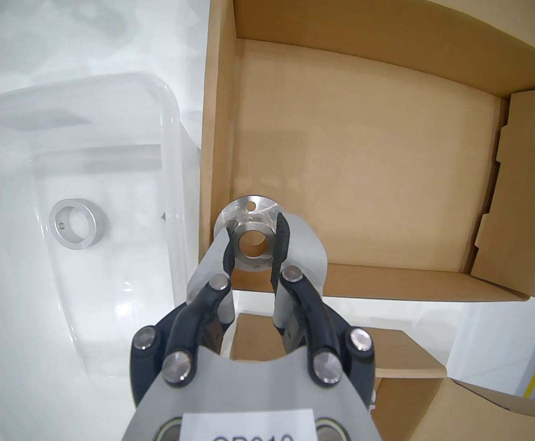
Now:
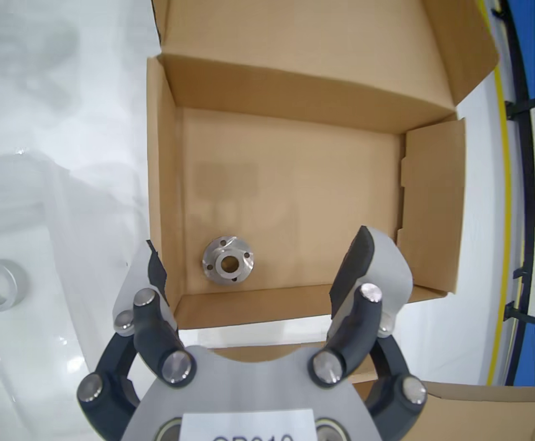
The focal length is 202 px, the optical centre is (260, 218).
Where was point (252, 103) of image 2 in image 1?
[328, 35]
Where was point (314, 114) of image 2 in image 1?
[403, 55]
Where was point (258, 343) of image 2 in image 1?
hidden
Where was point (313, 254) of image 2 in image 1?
[373, 229]
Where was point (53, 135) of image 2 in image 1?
[107, 69]
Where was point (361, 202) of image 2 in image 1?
[442, 175]
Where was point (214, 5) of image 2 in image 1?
out of view
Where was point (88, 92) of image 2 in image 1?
[143, 23]
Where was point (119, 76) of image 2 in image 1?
[177, 4]
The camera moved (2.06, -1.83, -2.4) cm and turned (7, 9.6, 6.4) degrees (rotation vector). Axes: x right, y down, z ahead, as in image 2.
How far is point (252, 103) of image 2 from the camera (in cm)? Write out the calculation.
Same point in image 1: (328, 35)
Lens distortion: too large to triangulate
Depth by eye ≈ 20.6 cm
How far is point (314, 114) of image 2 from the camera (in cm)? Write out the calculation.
Same point in image 1: (403, 55)
Lens distortion: too large to triangulate
Depth by eye ≈ 22.6 cm
